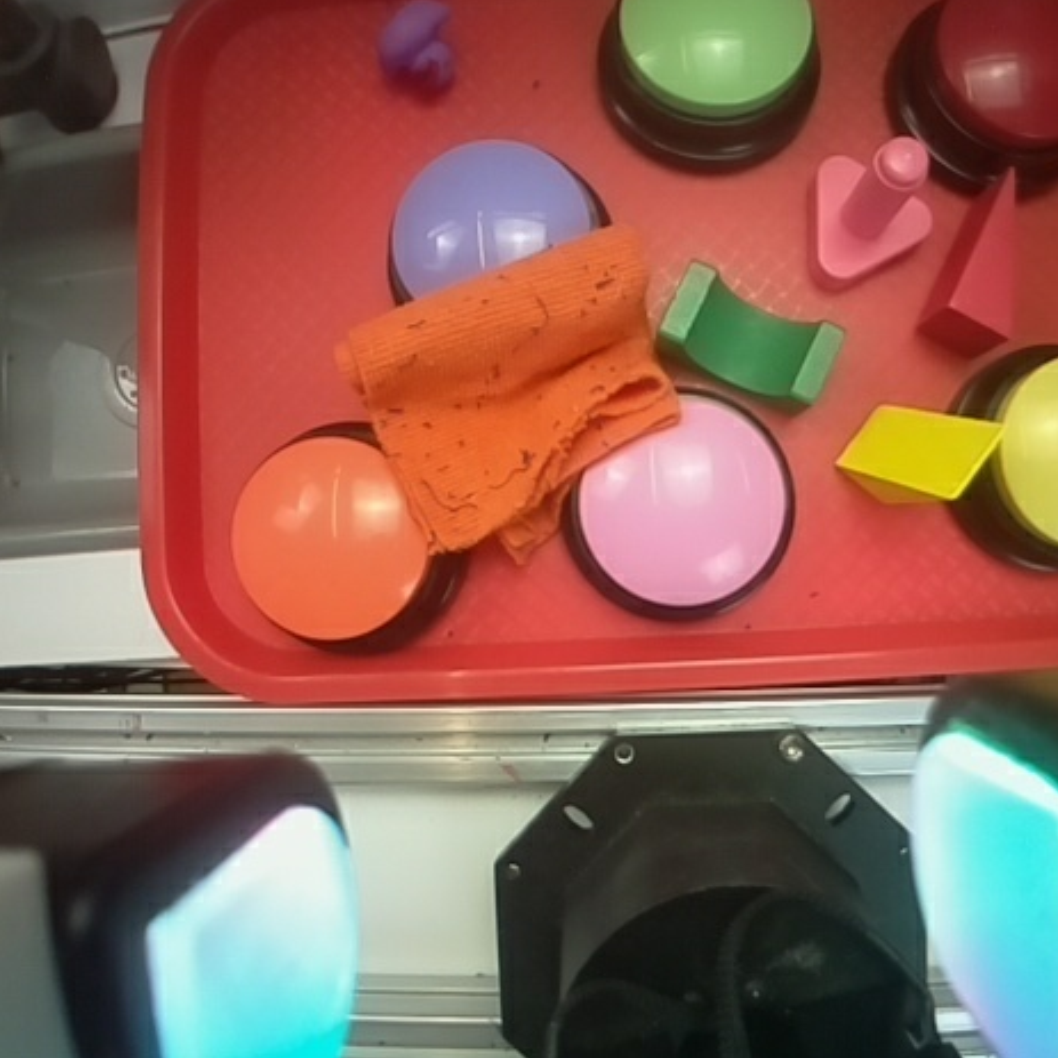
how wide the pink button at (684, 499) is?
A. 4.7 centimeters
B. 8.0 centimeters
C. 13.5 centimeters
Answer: B
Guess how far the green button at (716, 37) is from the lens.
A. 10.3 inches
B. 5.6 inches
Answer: A
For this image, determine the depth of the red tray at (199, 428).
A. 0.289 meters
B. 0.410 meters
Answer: A
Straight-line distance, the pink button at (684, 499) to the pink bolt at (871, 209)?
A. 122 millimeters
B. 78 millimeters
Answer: A
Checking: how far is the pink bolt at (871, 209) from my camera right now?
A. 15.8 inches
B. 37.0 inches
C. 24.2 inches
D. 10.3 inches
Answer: D
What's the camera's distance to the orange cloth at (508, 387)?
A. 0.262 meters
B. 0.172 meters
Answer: A
